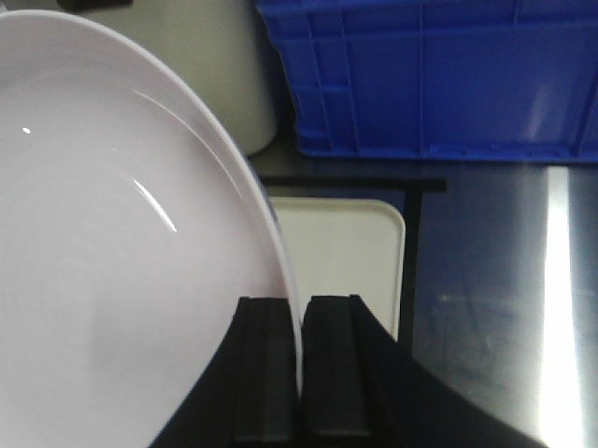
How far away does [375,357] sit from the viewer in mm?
84

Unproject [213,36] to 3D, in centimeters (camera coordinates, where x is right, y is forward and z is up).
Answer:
(-7.7, 42.8, 15.9)

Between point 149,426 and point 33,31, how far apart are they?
13.0cm

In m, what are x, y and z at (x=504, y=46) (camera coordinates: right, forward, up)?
(0.165, 0.375, 0.132)

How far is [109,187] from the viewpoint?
0.563 feet

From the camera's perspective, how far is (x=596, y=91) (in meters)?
0.382

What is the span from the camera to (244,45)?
44.6cm

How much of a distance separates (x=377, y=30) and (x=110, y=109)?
0.291 metres

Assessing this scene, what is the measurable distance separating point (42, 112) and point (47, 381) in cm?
9.5

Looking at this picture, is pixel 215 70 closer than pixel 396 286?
No

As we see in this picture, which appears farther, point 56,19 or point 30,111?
point 30,111

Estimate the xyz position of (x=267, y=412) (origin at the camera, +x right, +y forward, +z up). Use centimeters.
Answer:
(-0.5, 7.6, -3.3)

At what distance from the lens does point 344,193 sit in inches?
18.56

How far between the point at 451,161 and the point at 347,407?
0.423 metres

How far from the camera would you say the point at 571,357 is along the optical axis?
1.054 feet

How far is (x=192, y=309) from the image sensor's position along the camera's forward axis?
0.160 m

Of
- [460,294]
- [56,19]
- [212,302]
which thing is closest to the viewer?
[56,19]

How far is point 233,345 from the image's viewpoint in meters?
0.093

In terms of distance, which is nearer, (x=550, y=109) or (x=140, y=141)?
(x=140, y=141)

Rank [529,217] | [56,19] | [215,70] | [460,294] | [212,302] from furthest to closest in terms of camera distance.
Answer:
[215,70] → [529,217] → [460,294] → [212,302] → [56,19]

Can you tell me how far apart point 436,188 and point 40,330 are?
0.368m

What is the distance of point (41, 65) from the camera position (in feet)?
0.502
